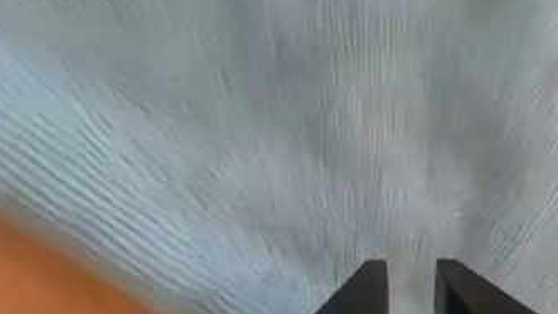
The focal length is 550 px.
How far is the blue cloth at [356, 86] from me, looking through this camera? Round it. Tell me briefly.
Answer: About 5 in.
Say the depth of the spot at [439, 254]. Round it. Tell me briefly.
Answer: About 5 in.
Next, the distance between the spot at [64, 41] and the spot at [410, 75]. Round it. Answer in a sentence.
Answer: It comes to 3 in.
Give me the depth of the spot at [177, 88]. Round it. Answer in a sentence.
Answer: The camera is 5 in from the spot at [177, 88].
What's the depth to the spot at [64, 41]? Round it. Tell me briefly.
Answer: 5 in or so.
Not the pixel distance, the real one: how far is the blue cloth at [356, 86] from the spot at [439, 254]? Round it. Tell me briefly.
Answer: 2 in or so.
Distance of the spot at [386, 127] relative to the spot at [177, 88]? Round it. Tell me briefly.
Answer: Close to 2 in.
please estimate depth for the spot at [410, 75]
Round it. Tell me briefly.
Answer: About 5 in from the camera.
